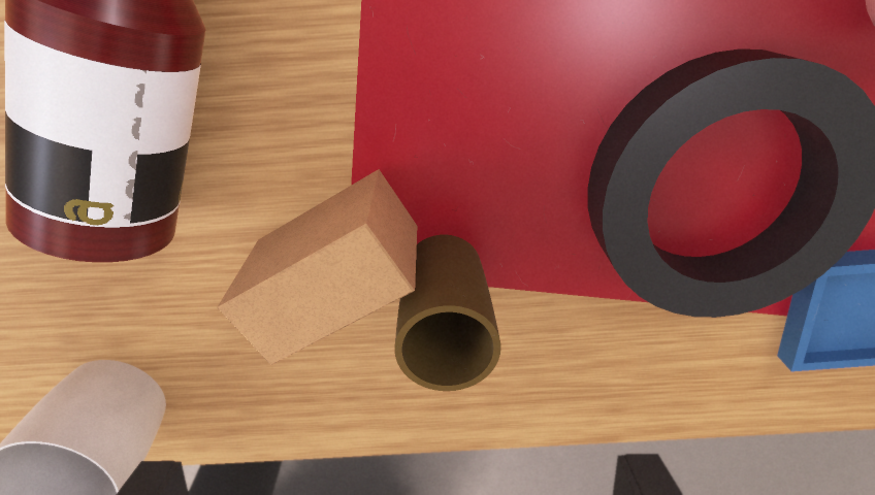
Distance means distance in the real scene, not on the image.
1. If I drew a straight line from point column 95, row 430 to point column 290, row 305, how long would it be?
124 mm.
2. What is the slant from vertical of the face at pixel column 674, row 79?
0 degrees.
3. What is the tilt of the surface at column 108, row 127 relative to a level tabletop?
29 degrees.
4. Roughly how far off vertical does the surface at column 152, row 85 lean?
39 degrees.
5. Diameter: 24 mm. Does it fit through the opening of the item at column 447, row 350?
Yes.
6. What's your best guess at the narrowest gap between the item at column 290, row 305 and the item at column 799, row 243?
78 mm.
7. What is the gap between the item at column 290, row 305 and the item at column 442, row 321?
6 mm.
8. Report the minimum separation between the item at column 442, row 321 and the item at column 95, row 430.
144 mm.
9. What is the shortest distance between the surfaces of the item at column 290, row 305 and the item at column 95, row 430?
97 mm.
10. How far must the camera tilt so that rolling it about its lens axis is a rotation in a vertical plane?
63 degrees.
